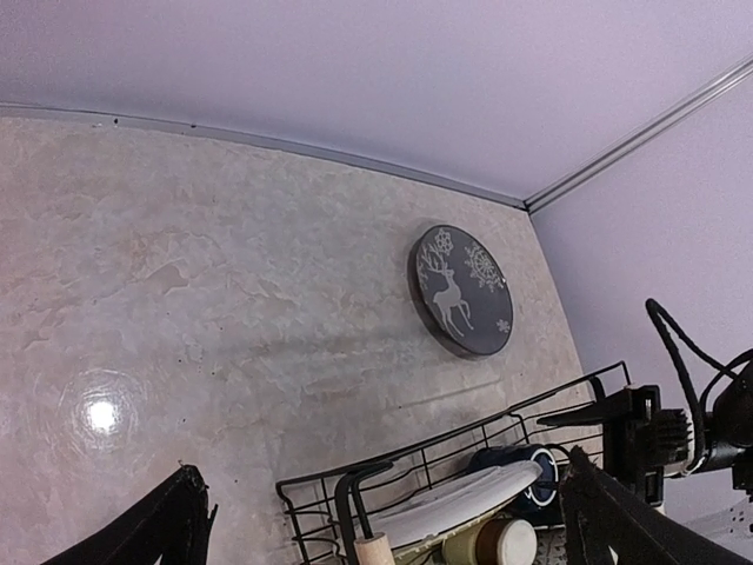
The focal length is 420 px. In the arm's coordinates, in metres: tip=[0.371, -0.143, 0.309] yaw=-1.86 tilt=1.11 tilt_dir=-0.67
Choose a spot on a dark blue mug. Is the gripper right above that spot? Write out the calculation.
Dark blue mug: at (537, 497)
Spot straight below the gripper: (178, 485)
Gap right in the picture: about 0.358 m
Gap up in the picture: about -0.014 m
Picture right, in the arm's axes = (cos(yaw), sin(yaw)) = (cos(-1.86), sin(-1.86)) = (-0.285, -0.958)
Picture up, in the arm's axes = (-sin(yaw), cos(yaw)) = (0.958, -0.285)
Move = gap right * picture right + gap up * picture up = 0.358 * (-0.285, -0.958) + (-0.014) * (0.958, -0.285) = (-0.115, -0.339) m
Goal = tip + move = (0.371, -0.143) + (-0.115, -0.339) = (0.256, -0.482) m
Distance to move = sqrt((-0.115)^2 + (-0.339)^2) = 0.358 m
Lined up (within 0.02 m)? 0.358 >= 0.02, so no
